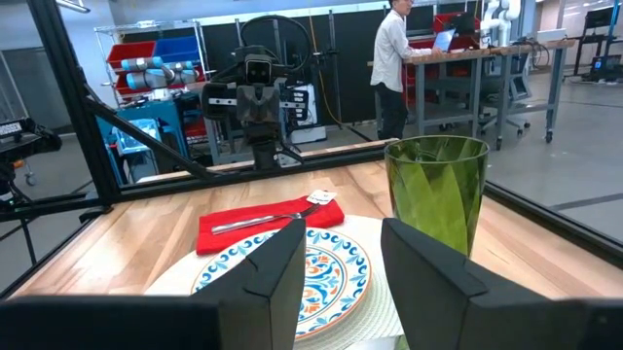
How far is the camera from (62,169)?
415.5 centimetres

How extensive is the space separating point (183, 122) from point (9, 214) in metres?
2.061

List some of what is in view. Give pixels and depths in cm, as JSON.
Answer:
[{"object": "person", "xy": [394, 58], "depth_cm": 275.9}]

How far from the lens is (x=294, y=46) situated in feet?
13.503

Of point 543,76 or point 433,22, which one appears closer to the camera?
point 433,22

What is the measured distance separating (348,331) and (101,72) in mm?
5233

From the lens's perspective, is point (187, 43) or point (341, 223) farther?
point (187, 43)

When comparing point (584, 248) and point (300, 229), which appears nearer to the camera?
point (300, 229)

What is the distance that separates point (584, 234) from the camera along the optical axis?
37.2 centimetres

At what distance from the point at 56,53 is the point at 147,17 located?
4553 mm

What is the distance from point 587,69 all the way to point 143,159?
623.9cm

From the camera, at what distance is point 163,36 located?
4.214 m

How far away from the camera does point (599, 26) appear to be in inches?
178.53

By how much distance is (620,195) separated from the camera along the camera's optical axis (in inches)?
88.41

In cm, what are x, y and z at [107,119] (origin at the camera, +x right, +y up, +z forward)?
(-43.2, 12.3, 65.4)

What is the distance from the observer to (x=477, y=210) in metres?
0.272

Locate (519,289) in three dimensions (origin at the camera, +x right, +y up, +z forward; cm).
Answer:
(4.0, -2.2, 6.0)

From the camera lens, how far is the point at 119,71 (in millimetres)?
2294
